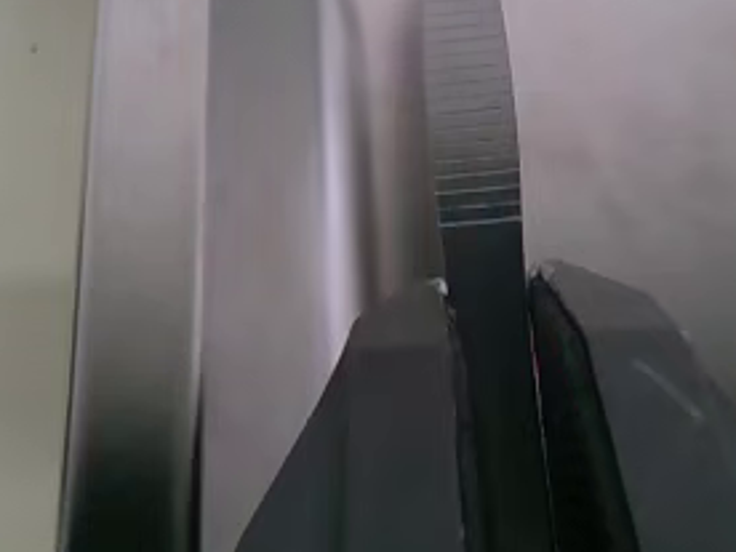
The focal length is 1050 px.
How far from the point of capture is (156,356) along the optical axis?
4.13 inches

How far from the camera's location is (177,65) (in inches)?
4.82

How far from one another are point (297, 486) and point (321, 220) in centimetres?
6.8

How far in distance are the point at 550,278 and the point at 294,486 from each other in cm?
3.2

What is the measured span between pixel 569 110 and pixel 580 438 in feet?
0.290

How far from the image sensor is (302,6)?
0.478ft

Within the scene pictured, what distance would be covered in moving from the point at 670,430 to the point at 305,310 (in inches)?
2.50

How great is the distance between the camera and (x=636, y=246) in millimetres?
141

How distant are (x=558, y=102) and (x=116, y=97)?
0.065 m

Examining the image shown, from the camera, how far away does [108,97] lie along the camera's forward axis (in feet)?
0.393

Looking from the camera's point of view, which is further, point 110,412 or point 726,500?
point 110,412

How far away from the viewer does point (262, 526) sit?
66 mm

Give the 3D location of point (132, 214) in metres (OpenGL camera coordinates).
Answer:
(-0.025, 0.007, -0.113)

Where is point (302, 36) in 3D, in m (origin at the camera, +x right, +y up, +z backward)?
(-0.009, 0.033, -0.143)

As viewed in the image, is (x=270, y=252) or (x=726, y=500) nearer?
(x=726, y=500)

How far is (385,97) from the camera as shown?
149 millimetres

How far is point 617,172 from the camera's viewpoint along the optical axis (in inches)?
5.75

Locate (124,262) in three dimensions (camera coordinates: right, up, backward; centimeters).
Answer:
(-2.5, 0.2, -11.0)

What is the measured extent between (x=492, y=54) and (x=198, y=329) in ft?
0.132

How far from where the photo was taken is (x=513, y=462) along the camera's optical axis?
8.0 cm
